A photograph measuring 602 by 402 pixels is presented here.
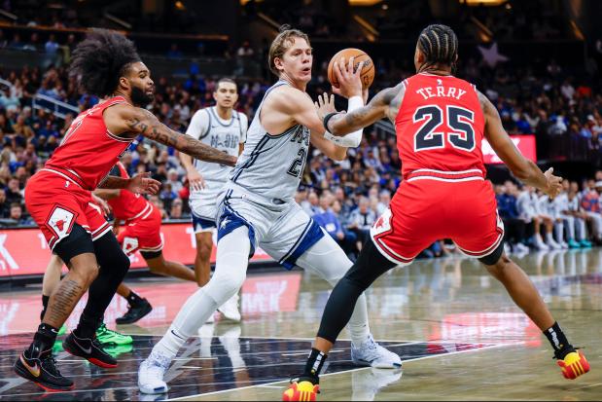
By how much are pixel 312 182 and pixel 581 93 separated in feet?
54.1

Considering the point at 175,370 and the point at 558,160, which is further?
the point at 558,160

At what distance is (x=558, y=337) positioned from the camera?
5.77 meters

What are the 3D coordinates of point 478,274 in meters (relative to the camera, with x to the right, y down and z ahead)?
(2.84, 1.18, 14.94)

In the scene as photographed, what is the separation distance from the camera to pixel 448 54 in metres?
5.74

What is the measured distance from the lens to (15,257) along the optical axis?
14.4 meters

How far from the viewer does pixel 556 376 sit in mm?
5961

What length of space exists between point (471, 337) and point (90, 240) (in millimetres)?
3361

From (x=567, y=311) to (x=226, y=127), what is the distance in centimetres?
410

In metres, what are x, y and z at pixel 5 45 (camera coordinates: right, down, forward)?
(-8.01, -4.22, 25.36)

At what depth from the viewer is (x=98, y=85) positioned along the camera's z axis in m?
6.88

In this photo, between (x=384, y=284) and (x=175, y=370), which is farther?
(x=384, y=284)

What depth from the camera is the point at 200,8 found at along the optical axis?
112 ft

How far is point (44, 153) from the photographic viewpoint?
770 inches

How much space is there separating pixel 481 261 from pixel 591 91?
3104 cm

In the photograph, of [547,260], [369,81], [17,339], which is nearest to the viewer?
[369,81]

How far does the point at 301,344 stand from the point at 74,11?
25871 mm

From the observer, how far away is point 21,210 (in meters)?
16.1

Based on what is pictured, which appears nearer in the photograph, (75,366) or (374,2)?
(75,366)

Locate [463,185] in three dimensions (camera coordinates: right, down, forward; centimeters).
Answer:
(95, -9, 547)

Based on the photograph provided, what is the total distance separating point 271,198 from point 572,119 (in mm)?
25500

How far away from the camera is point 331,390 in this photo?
5.68m

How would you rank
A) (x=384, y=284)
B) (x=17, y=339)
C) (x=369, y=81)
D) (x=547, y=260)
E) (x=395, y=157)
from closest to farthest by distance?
(x=369, y=81) < (x=17, y=339) < (x=384, y=284) < (x=547, y=260) < (x=395, y=157)
